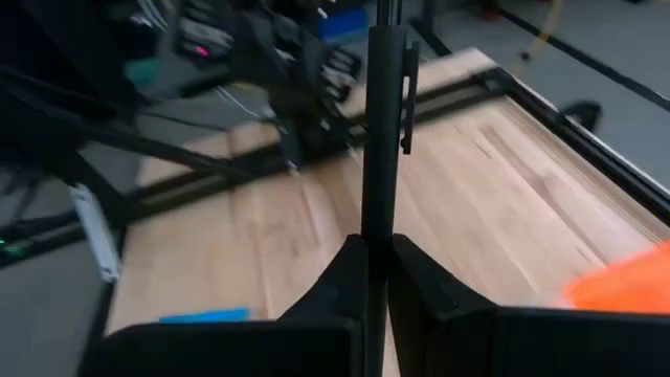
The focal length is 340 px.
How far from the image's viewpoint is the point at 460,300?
6.2cm

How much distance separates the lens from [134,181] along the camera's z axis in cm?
65.4

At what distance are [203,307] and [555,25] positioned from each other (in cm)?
306.9

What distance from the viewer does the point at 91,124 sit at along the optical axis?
472 mm

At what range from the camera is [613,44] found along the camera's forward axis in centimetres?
221.7

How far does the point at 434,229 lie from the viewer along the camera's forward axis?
0.465 m

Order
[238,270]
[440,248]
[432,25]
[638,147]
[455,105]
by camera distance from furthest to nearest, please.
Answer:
[432,25], [638,147], [455,105], [238,270], [440,248]

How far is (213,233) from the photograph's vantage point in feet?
1.784

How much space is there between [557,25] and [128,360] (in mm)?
3228

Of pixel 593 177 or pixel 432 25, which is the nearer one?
pixel 593 177

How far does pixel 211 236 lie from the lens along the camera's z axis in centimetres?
53.9

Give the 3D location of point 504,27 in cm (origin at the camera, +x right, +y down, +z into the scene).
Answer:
(127.7, -126.5, 262.5)

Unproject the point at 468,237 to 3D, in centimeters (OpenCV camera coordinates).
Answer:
(16.9, 6.3, 44.7)

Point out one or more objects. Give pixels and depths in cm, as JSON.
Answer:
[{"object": "black pen", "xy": [381, 125], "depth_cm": 9.1}]

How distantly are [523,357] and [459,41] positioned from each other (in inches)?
116.99

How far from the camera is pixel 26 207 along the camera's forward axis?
231.4cm

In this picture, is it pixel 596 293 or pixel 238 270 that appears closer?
pixel 596 293

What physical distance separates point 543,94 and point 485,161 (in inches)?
74.06
